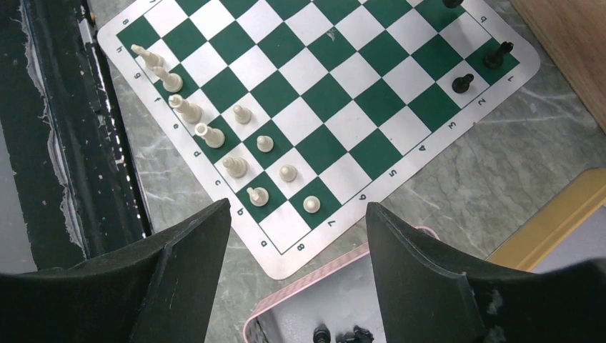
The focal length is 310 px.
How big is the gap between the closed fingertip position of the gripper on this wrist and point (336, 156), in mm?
158

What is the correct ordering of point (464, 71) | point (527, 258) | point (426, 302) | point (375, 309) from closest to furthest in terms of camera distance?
point (426, 302), point (527, 258), point (375, 309), point (464, 71)

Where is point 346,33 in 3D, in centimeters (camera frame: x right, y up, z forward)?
(3.9, 14.0, 31.6)

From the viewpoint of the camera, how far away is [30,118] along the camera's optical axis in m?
0.326

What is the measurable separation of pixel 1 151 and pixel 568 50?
577mm

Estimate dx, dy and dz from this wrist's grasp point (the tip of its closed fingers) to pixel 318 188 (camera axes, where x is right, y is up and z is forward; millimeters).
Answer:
(15, 1, 148)

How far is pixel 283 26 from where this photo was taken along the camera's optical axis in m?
0.322

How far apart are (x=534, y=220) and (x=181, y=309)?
0.302 m

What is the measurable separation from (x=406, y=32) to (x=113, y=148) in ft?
1.061

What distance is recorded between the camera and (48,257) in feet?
0.999

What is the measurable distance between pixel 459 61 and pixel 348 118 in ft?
0.408

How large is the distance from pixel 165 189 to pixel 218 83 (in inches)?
4.72

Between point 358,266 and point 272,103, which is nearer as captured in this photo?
point 358,266

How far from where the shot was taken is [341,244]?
0.953 ft

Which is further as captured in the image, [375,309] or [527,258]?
[375,309]

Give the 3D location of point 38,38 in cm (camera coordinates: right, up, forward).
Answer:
(-29.9, 14.5, 33.9)

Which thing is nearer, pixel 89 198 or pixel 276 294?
pixel 276 294

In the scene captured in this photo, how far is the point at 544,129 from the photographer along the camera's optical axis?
11.47 inches

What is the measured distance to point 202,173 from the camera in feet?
1.010

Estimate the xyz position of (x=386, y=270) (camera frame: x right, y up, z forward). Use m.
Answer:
(0.028, -0.035, 0.109)

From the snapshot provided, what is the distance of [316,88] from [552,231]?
235 millimetres

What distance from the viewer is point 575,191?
0.872 ft

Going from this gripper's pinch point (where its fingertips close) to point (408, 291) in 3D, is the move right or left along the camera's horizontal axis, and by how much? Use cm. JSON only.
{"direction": "right", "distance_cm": 3.3}

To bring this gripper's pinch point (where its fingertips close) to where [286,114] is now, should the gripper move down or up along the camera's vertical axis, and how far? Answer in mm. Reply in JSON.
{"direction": "up", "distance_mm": 74}

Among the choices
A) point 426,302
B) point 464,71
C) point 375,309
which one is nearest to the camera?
point 426,302

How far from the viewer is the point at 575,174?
284 mm

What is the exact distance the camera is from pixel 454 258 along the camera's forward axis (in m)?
0.080
